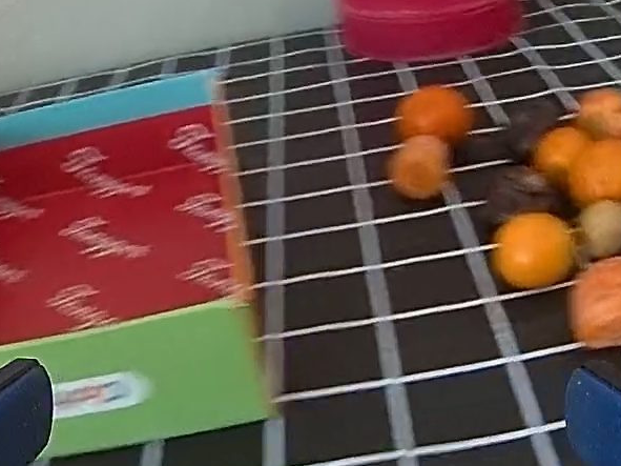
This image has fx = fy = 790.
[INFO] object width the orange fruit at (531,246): 3.5 cm.
